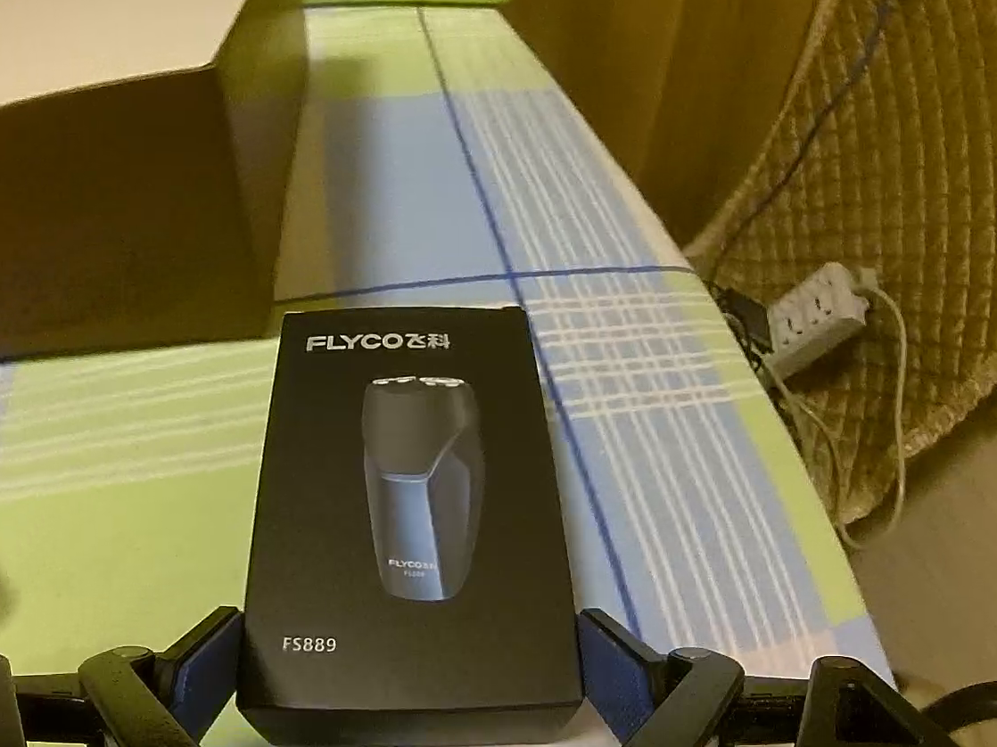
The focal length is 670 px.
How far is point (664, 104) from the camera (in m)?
0.694
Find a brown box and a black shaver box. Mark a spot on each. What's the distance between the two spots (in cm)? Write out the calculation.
Brown box: pixel (53, 159), depth ≈ 17.6 cm
Black shaver box: pixel (409, 609), depth ≈ 14.0 cm
Offset across the image ≈ 17.2 cm
Depth offset = 17.6 - 14.0 = 3.6 cm
Distance = √(offset across the image² + depth offset²) = √(17.2² + 3.6²) = 17.6 cm
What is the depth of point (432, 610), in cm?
14.0
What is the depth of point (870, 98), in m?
0.488
